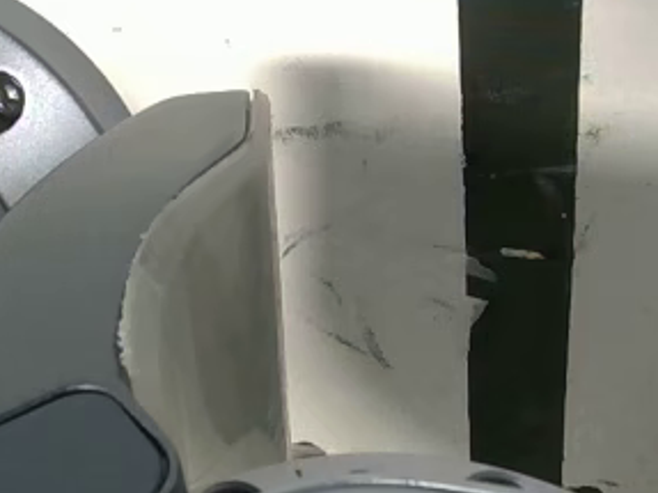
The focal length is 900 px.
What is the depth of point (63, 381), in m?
0.075
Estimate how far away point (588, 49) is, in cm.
14.9
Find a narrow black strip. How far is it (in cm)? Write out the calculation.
Location: (521, 92)
Endpoints: (461, 137), (576, 137)
Size in the image = 576 - 461 = 115 px
Actual size ~ 2.0 cm
Depth = focal length * actual size / size in the image = 900 * 2.0 / 115 = 15.7 cm
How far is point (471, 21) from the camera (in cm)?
15.3
